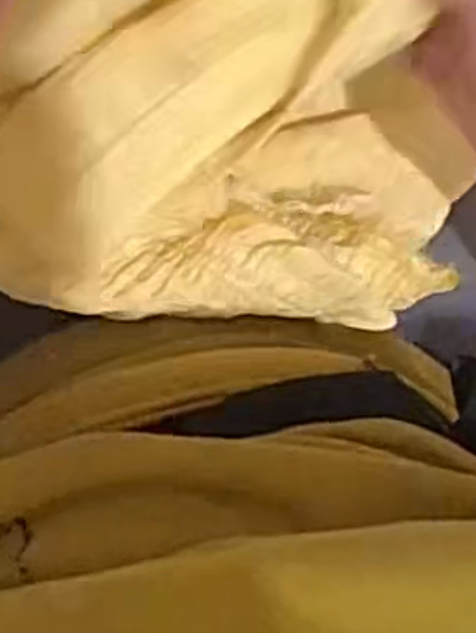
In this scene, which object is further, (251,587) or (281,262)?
(281,262)

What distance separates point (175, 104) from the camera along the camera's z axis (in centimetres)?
33.9

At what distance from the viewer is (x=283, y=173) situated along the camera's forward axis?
41.5 cm

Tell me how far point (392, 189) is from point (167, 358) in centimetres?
12.4

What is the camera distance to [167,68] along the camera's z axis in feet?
1.093

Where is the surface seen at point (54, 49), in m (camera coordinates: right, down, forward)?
(-0.067, -0.098, 0.342)

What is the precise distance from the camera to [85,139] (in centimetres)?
34.2

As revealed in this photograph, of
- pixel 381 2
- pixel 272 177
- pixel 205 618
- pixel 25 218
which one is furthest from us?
pixel 272 177

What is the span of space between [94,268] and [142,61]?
3.19 inches

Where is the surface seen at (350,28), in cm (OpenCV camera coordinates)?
(3.9, -9.8, 32.3)

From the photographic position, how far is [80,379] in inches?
14.40

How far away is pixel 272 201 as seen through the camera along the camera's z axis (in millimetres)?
413

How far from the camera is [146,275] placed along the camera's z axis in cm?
37.8

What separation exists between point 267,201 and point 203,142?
6.7 centimetres

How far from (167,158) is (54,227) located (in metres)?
0.050

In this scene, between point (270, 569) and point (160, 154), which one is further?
point (160, 154)

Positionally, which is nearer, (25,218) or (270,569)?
(270,569)

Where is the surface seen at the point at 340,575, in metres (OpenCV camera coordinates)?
(0.022, 0.055, 0.218)

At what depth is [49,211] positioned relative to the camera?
35.6cm

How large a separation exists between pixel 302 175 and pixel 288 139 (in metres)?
0.017

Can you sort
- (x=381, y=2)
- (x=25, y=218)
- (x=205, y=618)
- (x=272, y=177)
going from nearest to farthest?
(x=205, y=618), (x=381, y=2), (x=25, y=218), (x=272, y=177)

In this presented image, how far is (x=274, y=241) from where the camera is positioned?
368 millimetres

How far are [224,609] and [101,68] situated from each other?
7.70 inches
